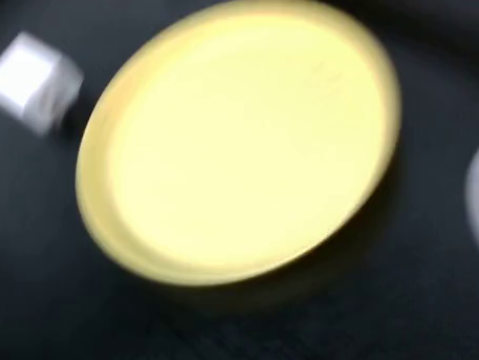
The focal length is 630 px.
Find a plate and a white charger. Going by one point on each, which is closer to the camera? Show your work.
Plate: pixel (238, 135), depth ≈ 38.5 cm
White charger: pixel (31, 81), depth ≈ 43.8 cm
Depths: 38.5 < 43.8
Closer to the camera: plate
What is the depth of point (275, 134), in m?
0.375
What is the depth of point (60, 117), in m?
0.453
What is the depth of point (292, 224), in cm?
34.9
